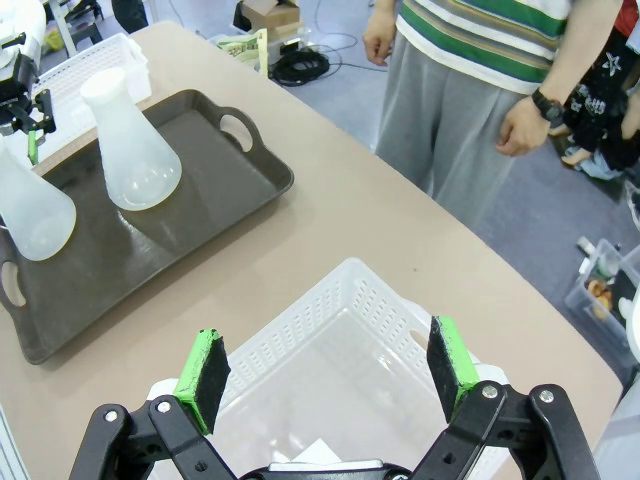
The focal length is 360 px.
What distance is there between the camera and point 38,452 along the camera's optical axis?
0.262 m

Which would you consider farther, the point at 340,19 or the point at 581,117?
the point at 340,19

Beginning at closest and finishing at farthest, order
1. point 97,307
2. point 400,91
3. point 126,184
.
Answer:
1. point 97,307
2. point 126,184
3. point 400,91

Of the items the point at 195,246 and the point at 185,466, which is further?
the point at 195,246

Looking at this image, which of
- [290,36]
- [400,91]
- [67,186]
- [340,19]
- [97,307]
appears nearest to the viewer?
[97,307]

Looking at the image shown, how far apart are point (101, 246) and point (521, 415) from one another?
45.7 centimetres

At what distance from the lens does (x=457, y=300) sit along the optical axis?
0.373 m

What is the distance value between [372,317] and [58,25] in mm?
2441

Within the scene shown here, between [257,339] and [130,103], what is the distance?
27.6 cm

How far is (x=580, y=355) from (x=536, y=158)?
1833mm

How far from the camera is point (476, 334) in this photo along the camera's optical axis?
352 millimetres

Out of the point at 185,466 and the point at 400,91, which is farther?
the point at 400,91

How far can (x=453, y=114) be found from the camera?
67.2 cm

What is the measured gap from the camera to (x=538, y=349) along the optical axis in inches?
13.44

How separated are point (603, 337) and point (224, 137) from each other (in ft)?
5.512

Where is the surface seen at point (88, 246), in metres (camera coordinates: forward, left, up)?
(0.395, 0.295, 0.003)

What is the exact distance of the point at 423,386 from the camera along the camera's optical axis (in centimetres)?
32.4

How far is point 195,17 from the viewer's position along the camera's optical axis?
2.608 m

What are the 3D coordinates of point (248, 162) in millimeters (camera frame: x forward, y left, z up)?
(468, 97, 115)

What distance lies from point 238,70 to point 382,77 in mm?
1741

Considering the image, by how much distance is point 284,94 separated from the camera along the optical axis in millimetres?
557

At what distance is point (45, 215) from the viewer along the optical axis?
1.176 feet

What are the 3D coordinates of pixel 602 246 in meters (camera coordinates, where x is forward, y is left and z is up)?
(1.293, -1.270, 0.010)
